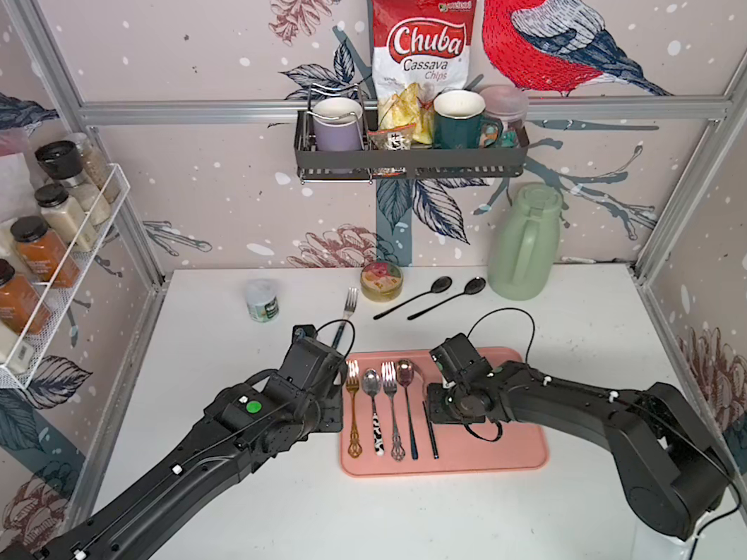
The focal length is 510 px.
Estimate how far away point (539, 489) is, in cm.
90.9
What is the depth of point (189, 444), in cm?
50.0
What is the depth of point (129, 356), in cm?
115.2
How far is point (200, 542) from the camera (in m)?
0.837
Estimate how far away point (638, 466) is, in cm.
49.9
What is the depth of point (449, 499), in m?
0.888
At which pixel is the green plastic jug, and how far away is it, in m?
(522, 255), 1.022 m
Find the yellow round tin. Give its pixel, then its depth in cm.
(381, 281), 117.0 cm
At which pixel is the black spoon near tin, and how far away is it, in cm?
(443, 283), 120.3 cm
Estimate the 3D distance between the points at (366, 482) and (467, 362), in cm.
30.7
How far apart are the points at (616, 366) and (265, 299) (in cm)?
75.3
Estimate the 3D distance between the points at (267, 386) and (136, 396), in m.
0.570
